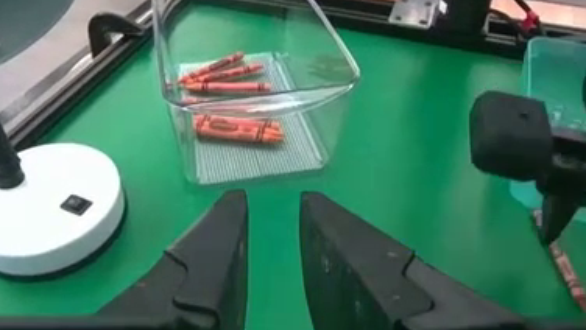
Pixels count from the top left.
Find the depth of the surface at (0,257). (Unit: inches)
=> About 13.4 in from the camera.
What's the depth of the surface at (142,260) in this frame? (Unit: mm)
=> Looks like 380 mm.
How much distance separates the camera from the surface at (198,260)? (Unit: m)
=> Depth: 0.072 m.
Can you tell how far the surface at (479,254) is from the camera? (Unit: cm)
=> Roughly 40.7 cm from the viewpoint.
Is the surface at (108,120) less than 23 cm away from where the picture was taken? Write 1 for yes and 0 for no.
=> 0
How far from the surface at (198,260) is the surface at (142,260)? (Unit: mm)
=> About 330 mm, straight-line.
